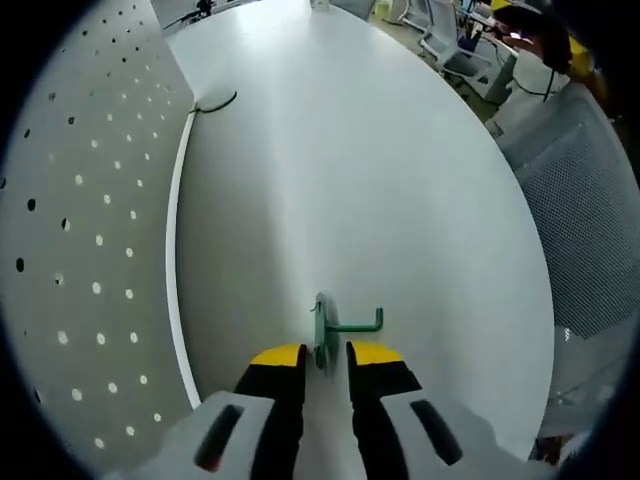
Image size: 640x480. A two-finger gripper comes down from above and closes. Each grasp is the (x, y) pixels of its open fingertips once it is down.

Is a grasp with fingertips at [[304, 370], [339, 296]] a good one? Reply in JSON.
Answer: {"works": false, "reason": "slips"}

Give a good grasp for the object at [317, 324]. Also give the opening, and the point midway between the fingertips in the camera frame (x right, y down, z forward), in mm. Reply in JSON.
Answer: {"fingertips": [[297, 333], [346, 333]], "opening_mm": 30, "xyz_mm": [-1, 55, 122]}

